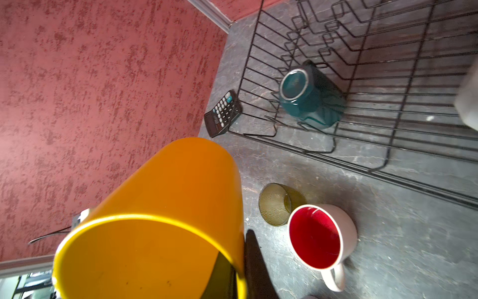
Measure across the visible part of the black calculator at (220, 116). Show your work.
True size ≈ 15.7 cm
Opposite edges: (207, 130), (238, 100)
Size in pixels = √((238 − 207)² + (130 − 100)²) = 43 px
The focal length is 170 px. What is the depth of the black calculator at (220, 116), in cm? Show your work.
Distance = focal length × true size / size in pixels = 170 × 15.7 / 43 = 62.1 cm
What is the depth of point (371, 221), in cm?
26.9
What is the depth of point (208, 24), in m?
0.723
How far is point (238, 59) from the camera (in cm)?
63.2
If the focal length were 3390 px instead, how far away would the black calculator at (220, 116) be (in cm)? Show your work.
Distance = focal length × true size / size in pixels = 3390 × 15.7 / 43 = 1237.7 cm
